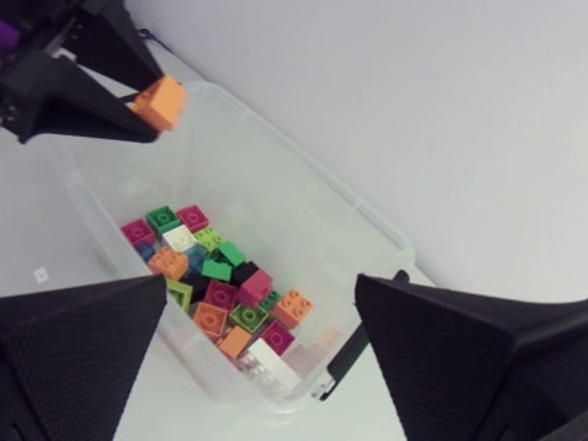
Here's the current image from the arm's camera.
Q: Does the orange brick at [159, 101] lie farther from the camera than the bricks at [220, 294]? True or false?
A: False.
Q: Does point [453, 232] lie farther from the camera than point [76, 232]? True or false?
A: True.
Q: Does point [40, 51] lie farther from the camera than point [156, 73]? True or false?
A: False.
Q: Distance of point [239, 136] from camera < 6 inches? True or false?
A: False.
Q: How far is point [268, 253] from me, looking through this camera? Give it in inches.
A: Roughly 14.1 inches.
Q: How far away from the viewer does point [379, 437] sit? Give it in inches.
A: Looks like 12.4 inches.
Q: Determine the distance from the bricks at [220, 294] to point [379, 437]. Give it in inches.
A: Looks like 9.9 inches.
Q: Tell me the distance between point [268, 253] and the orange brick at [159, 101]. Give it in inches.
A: That's roughly 8.8 inches.
